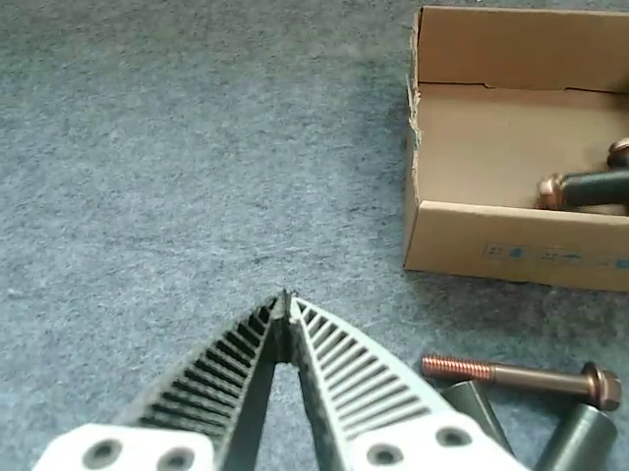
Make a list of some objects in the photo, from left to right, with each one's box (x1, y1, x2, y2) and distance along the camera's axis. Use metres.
1. cardboard box: [404, 7, 629, 290]; 0.285 m
2. copper bolt: [420, 355, 622, 410]; 0.168 m
3. dark gray cylinder: [442, 381, 513, 454]; 0.169 m
4. dark gray cylinder: [535, 404, 617, 471]; 0.159 m
5. copper bolt: [536, 174, 565, 210]; 0.221 m
6. dark gray cylinder: [561, 168, 629, 207]; 0.214 m

